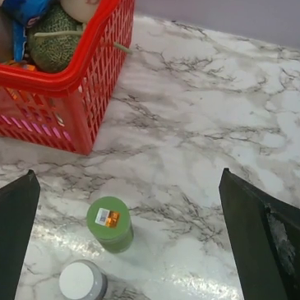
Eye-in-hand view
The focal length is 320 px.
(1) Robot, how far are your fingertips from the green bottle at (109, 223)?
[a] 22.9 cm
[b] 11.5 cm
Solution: a
